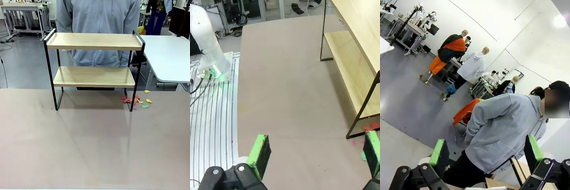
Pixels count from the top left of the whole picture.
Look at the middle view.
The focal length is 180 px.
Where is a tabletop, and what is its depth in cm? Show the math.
Location: (287, 88)
Endpoints: (237, 120), (340, 104)
Span in the image = √((340 − 237)² + (120 − 104)²) = 104 px
Actual span ≈ 41.7 cm
Distance = focal length × actual span / span in the image = 180 × 41.7 / 104 = 72.2 cm
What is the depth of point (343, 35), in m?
0.721
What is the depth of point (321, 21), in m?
1.058
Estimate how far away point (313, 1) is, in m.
2.732
